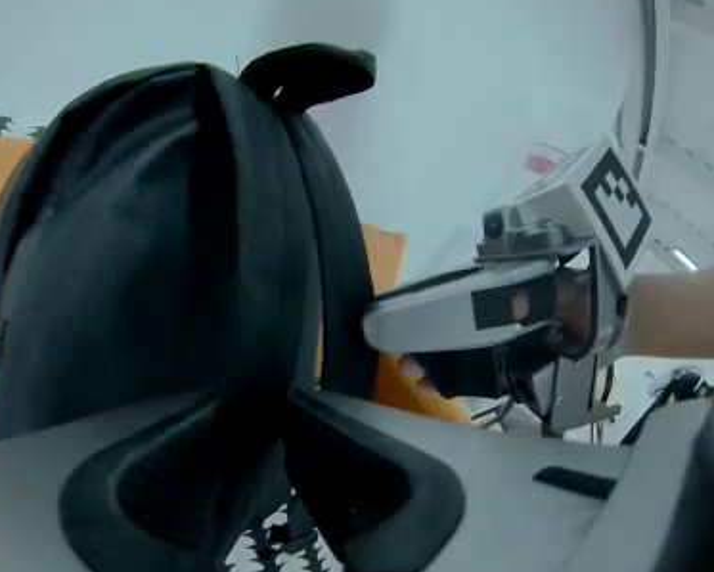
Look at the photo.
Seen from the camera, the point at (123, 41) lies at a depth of 22.9 centimetres.
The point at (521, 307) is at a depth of 15.2 centimetres.
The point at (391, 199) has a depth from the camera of 79.6 centimetres.
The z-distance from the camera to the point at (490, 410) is 144.4 centimetres.
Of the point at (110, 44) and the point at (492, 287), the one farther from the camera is the point at (110, 44).
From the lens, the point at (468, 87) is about 69.4 centimetres away.
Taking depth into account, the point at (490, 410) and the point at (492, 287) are 155.8 centimetres apart.
